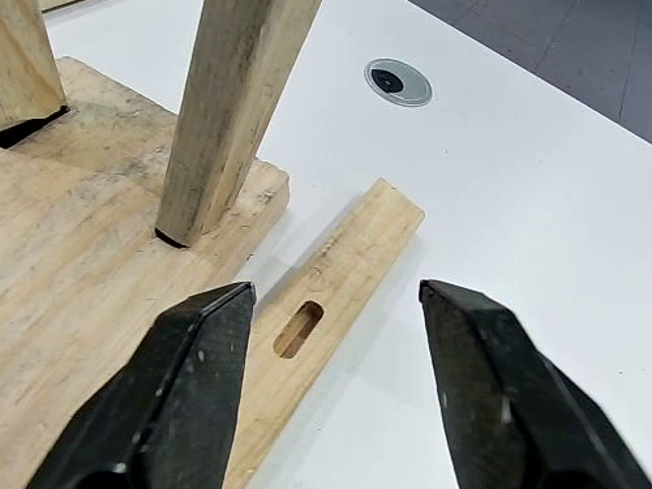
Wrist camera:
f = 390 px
Operator: Verify: the spot at x=450, y=166 has smaller depth from the camera than the slotted leg seen at x=357, y=237. Return a boolean.
Robot: false
Operator: Verify: the spot at x=144, y=200 has smaller depth from the camera than the spot at x=25, y=254. Return a boolean.
Robot: false
Operator: Verify: the spot at x=37, y=150 has smaller depth from the camera than the spot at x=30, y=442. Return a boolean.
Robot: false
Operator: At what distance from the camera does the spot at x=527, y=249 appear? Report lengths in mm.
Robot: ~257 mm
Operator: How far is the slotted leg seen at x=357, y=237 to the spot at x=471, y=211? Report lengths in mm.
Robot: ~102 mm
Operator: How far is the spot at x=471, y=211 from where the picture was taken? Report lengths in mm.
Robot: ~264 mm
Operator: From the spot at x=30, y=442, how far is the spot at x=450, y=166? Report lengths in mm.
Robot: ~271 mm
